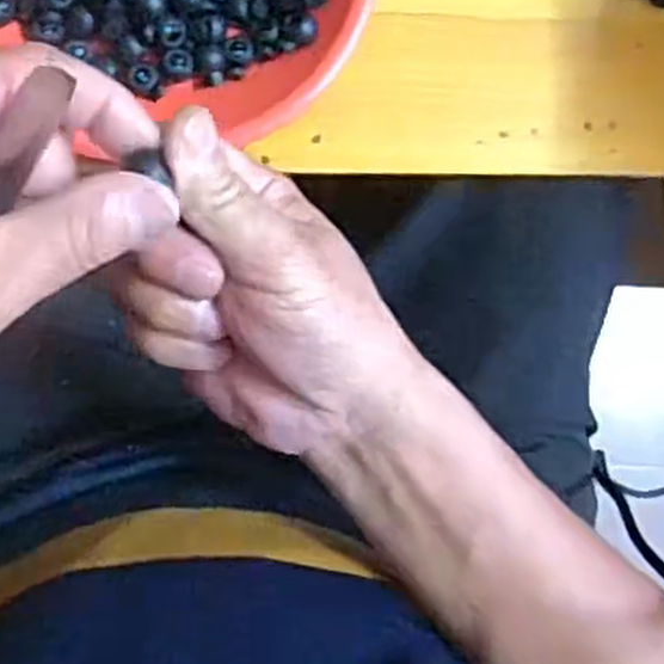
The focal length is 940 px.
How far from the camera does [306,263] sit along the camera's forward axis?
29.6 cm

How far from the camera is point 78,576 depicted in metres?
0.36

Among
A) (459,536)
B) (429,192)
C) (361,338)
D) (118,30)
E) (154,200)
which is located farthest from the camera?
(429,192)

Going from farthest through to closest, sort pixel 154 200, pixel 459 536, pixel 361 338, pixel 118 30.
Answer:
1. pixel 118 30
2. pixel 459 536
3. pixel 361 338
4. pixel 154 200

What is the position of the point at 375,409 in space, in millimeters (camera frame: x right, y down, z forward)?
(14, 25, 320)

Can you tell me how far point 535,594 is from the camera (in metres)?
0.35

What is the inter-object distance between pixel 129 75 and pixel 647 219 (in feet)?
1.57

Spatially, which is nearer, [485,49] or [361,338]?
[361,338]

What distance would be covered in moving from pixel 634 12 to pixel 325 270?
0.24 metres

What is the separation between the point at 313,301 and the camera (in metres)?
0.29

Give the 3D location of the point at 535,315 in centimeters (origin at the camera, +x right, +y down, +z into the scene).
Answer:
(10.2, -0.9, 47.8)

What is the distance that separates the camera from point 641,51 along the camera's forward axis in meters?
0.44

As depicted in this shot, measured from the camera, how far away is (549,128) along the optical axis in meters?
0.43

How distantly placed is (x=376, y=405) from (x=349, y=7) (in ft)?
0.59

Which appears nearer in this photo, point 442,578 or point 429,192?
point 442,578

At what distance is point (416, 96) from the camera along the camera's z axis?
1.396 feet

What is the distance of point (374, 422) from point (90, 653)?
0.425 ft

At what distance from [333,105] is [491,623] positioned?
22.3cm

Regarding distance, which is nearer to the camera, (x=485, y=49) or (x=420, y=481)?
(x=420, y=481)

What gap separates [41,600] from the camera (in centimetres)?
35.3

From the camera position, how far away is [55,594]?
13.92 inches

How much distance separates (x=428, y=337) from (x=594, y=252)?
0.10 metres

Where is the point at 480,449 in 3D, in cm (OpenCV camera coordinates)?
(5.3, 4.0, 34.5)
